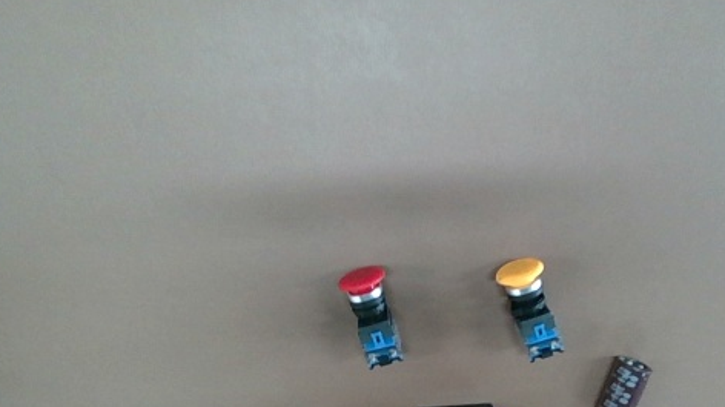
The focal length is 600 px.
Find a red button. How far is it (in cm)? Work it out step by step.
Pixel: (366, 278)
Edges: (340, 288), (384, 273)
Apparent size = sqrt((384 - 340)^2 + (288 - 273)^2) = 46 px
True size ≈ 3.7 cm
Depth = focal length * true size / apparent size = 600 * 3.7 / 46 = 48.3 cm
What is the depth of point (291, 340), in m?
0.514
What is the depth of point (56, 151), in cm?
46.2
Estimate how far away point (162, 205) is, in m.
0.477
